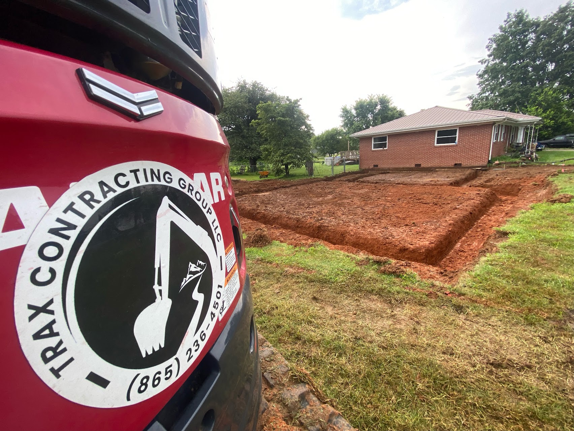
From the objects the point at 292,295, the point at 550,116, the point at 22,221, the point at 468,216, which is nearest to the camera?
the point at 22,221

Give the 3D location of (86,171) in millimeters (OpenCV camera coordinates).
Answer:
(-401, -88, 519)

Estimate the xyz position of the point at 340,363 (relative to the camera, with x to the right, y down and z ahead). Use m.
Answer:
(0.43, 1.19, 2.08)

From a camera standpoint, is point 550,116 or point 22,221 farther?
point 550,116

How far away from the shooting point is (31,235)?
0.42 meters

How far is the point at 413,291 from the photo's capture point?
3.12 meters

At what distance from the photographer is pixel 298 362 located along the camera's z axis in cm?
213

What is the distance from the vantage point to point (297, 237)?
5.64 metres

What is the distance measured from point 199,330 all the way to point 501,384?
89.7 inches

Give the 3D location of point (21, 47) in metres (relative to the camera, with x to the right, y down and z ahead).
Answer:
(-0.46, -0.29, 0.45)

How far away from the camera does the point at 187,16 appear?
1000 millimetres

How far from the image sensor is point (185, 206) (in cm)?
78

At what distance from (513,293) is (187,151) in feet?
11.9

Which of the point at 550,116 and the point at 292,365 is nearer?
the point at 292,365

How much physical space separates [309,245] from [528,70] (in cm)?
4323

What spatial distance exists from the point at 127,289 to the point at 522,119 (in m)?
24.8

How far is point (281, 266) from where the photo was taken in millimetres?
4113

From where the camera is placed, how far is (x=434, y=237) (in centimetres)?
459

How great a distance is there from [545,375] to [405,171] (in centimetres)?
1699

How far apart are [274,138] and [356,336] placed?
17796 mm

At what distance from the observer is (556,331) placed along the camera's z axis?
2.31 metres

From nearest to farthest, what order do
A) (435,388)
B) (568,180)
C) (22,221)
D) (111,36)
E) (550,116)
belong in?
(22,221), (111,36), (435,388), (568,180), (550,116)
